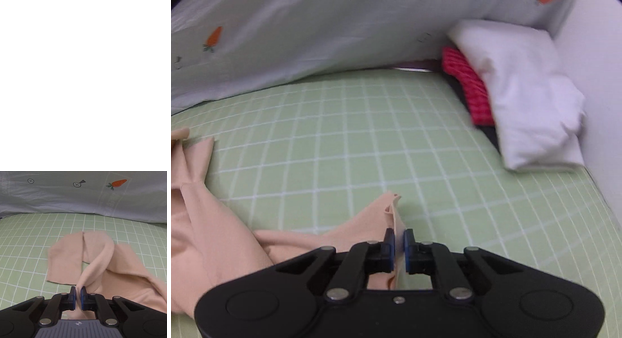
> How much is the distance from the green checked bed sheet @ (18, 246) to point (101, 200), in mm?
346
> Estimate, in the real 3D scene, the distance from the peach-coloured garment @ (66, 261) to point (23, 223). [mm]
301
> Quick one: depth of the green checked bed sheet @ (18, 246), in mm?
338
